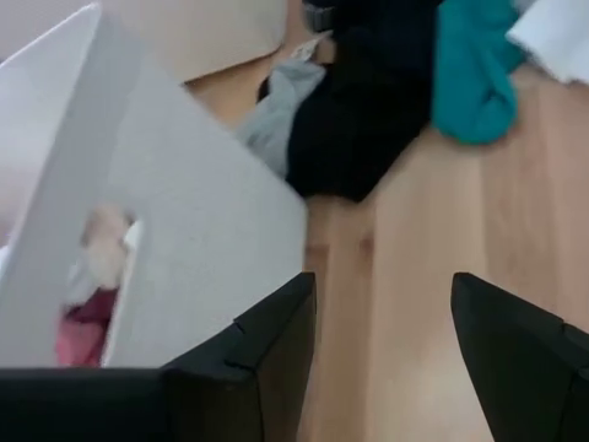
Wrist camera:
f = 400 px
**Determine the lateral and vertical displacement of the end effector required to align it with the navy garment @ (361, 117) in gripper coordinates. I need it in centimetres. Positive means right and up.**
(0.3, 2.5)

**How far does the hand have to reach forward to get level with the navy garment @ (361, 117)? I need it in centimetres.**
25.9

